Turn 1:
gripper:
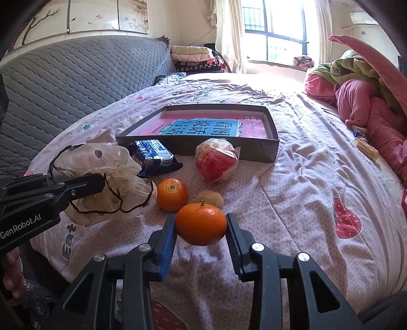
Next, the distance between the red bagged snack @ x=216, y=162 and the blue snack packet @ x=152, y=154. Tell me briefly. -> Around 0.086 meters.
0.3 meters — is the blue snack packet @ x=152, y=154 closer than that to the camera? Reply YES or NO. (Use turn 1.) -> YES
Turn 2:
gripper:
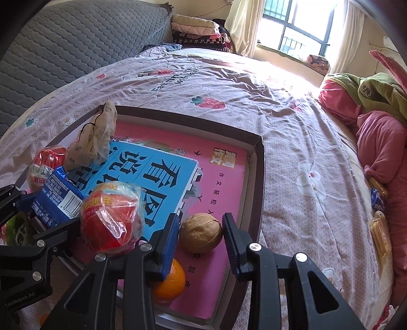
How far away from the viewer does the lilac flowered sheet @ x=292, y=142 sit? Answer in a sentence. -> The depth is 0.257 meters.
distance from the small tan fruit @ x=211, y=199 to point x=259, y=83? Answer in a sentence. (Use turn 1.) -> They're about 0.919 meters apart.
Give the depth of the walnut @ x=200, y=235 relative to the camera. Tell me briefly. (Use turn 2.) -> About 0.099 meters.
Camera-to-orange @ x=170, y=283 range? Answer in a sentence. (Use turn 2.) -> I'd estimate 0.079 meters.
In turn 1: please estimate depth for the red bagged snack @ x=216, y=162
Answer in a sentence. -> It's about 0.165 meters away.
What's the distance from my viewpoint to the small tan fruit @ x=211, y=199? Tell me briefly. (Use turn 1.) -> About 0.156 meters from the camera.
